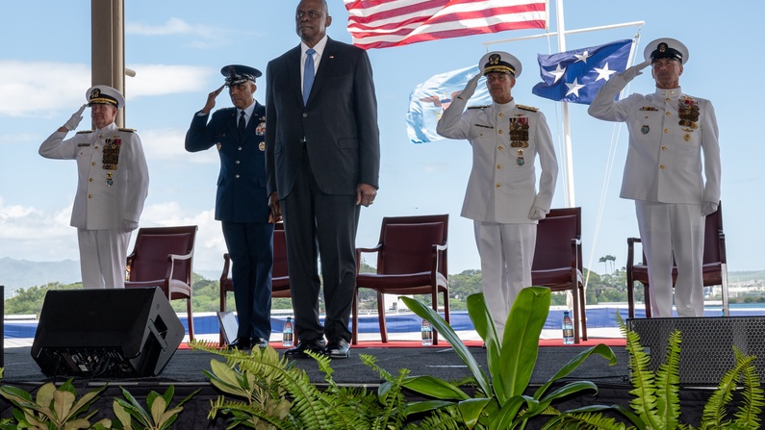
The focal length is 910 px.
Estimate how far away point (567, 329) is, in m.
5.39
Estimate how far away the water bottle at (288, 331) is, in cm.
520.3
